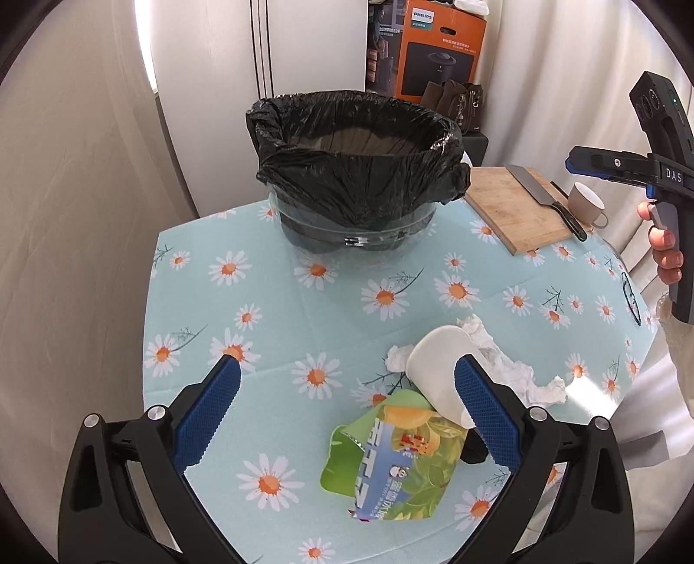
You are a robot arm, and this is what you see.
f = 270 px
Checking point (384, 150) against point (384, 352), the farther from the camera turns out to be point (384, 150).
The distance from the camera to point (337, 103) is 34.9 cm.
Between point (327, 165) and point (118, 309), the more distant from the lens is point (118, 309).
